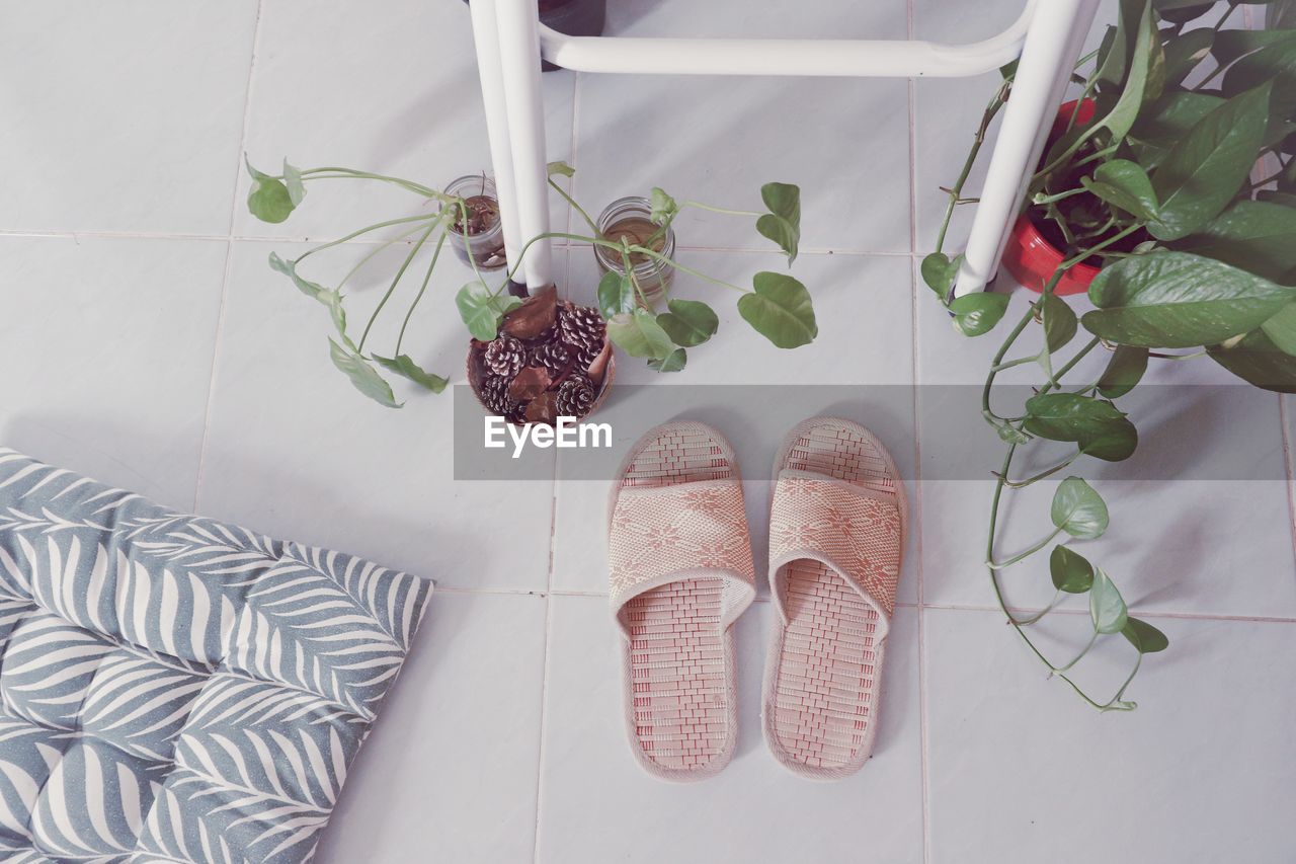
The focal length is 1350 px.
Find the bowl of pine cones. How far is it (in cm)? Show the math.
Position in the image: (543, 362)
Edges: (473, 389), (606, 336)
Apparent span = √((606 - 473)² + (389 - 336)²) = 143 px
Actual span ≈ 10.4 cm
Distance from the camera = focal length · actual span / apparent span = 1350 · 10.4 / 143 = 98.2 cm
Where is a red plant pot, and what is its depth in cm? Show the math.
Position in the image: (1035, 244)
Edges: (1037, 291), (1070, 101)
Apparent span = √((1070 - 1037)² + (291 - 101)²) = 193 px
Actual span ≈ 14.0 cm
Distance from the camera = focal length · actual span / apparent span = 1350 · 14.0 / 193 = 97.9 cm
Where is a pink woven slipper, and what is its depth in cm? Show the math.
Position in the image: (831, 595)
Edges: (818, 779), (841, 420)
Apparent span = √((841 - 818)² + (779 - 420)²) = 360 px
Actual span ≈ 26.2 cm
Distance from the camera = focal length · actual span / apparent span = 1350 · 26.2 / 360 = 98.2 cm
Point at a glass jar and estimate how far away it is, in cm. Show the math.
Position in the image: (638, 235)
Edges: (615, 202), (661, 297)
Apparent span = √((661 - 615)² + (297 - 202)²) = 106 px
Actual span ≈ 8.0 cm
Distance from the camera = focal length · actual span / apparent span = 1350 · 8.0 / 106 = 101.9 cm
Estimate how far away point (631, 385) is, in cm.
104.1
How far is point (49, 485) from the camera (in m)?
0.99
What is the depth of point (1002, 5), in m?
1.10
